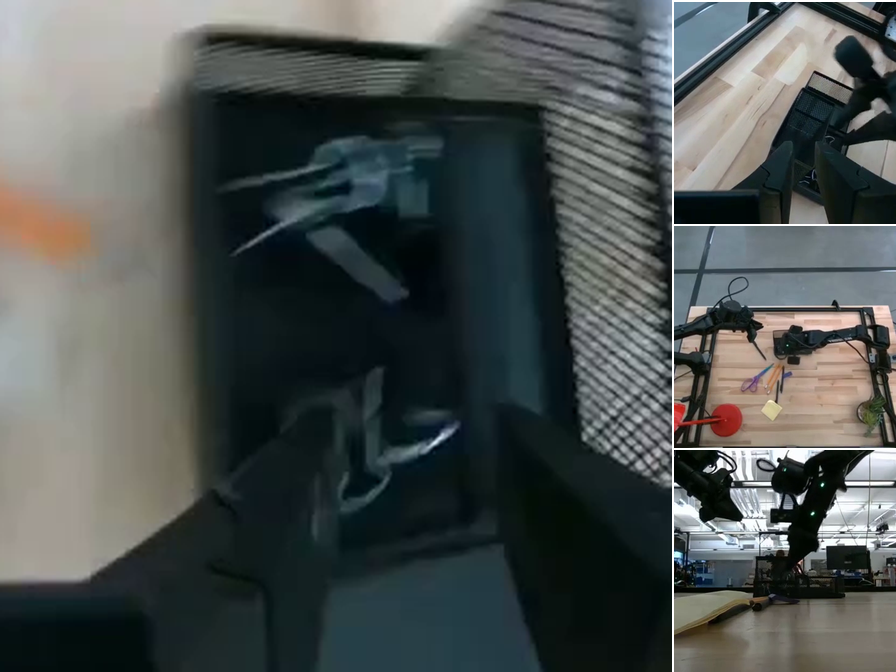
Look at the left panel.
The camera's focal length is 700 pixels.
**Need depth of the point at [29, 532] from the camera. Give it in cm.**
15.3 centimetres.

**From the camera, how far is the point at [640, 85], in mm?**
I'd estimate 216 millimetres.

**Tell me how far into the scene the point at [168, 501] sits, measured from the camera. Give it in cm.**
16.3 centimetres, roughly.

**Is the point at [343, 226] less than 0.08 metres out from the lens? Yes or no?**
No

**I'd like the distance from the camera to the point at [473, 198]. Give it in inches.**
Estimated at 7.6 inches.

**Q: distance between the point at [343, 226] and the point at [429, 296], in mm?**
About 30 millimetres apart.

